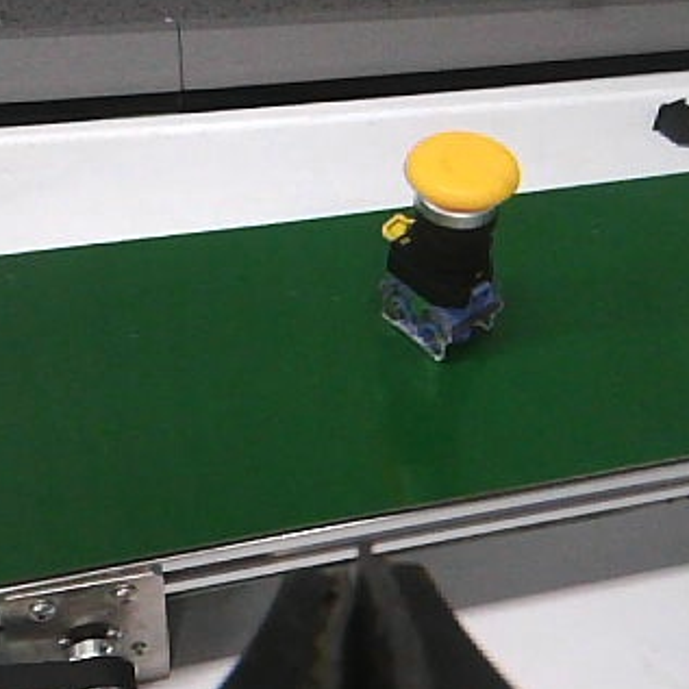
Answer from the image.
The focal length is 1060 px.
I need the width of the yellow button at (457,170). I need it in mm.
Around 35 millimetres, I'd say.
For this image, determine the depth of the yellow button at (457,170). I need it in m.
It's 0.33 metres away.
